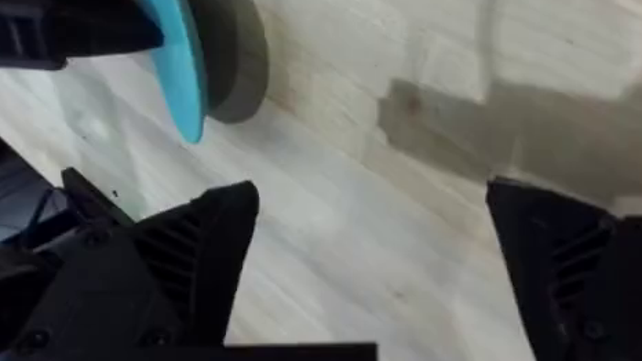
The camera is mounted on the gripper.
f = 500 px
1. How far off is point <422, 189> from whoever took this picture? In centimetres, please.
26.3
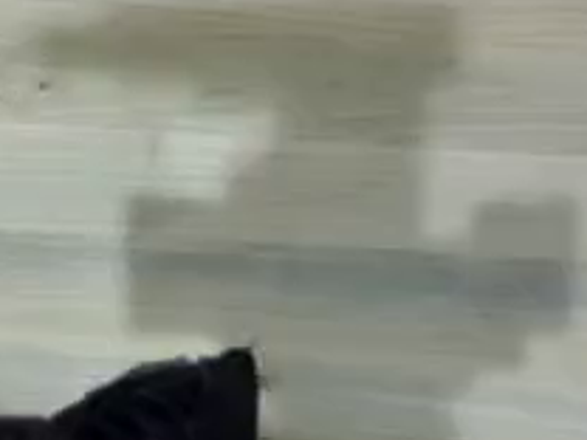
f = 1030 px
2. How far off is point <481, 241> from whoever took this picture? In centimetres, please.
45.9
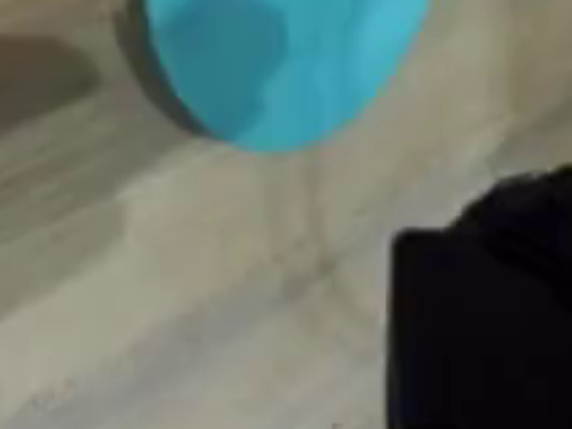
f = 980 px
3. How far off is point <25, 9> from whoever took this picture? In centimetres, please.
20.8
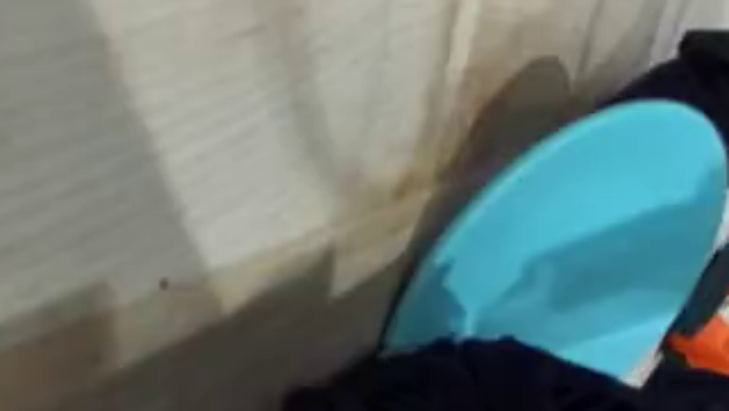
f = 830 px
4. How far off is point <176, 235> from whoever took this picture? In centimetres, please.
11.2
